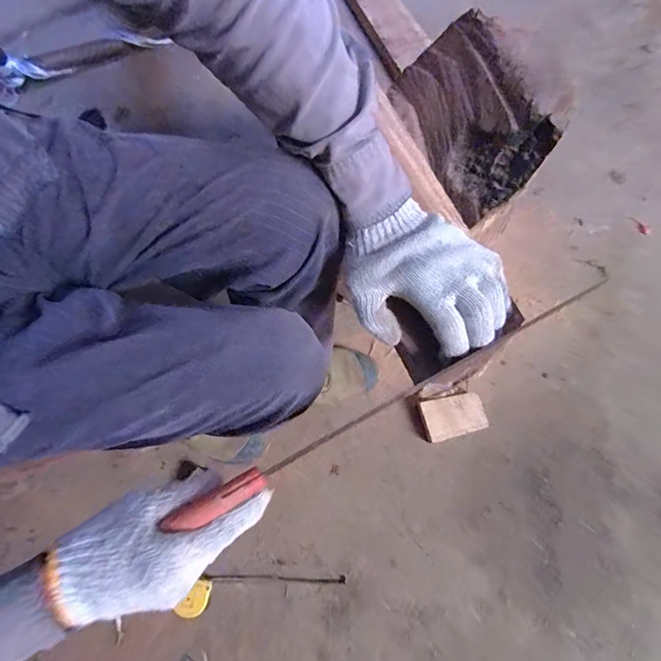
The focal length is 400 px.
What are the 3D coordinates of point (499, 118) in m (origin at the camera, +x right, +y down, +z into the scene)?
(0.214, -0.269, 0.513)

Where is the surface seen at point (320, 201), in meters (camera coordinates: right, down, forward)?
(-0.008, -0.114, 0.356)

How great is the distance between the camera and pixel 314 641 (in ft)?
2.154

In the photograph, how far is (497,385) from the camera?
0.783 m

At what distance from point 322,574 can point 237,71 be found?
0.722 meters

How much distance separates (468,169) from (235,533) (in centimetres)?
51.7

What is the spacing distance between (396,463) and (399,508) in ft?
0.256

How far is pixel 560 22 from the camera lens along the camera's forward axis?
41.40 inches

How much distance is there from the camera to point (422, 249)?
0.358 meters

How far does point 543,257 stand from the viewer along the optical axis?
83.5 cm

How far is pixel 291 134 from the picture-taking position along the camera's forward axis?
1.075ft

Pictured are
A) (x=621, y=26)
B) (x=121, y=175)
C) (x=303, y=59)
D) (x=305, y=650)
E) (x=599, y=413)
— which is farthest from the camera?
(x=621, y=26)

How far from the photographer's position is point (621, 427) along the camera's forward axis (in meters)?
0.770

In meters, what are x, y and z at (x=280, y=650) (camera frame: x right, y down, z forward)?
(-0.081, 0.517, 0.656)

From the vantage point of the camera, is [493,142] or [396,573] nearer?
[493,142]

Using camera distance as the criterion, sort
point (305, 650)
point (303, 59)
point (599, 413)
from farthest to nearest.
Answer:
point (599, 413) > point (305, 650) > point (303, 59)

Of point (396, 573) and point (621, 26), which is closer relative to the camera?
point (396, 573)

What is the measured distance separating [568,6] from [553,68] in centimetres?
15.9

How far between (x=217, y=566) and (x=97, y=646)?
0.239 meters

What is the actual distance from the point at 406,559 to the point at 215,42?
759 mm

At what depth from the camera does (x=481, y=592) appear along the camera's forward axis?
683mm

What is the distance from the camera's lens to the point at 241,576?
683 millimetres
